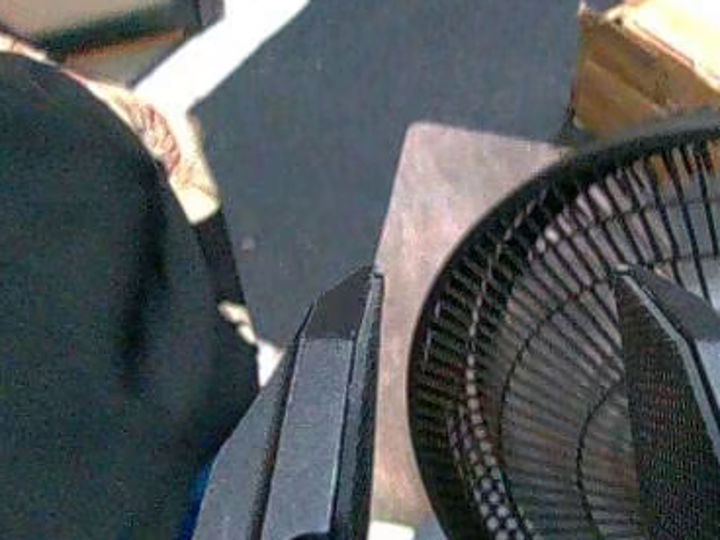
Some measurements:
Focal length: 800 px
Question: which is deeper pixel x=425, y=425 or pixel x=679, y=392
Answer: Pixel x=425, y=425.

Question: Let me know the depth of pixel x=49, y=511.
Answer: 174mm.

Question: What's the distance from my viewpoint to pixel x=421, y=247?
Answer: 948mm.

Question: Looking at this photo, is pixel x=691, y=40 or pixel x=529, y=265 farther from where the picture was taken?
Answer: Pixel x=691, y=40.

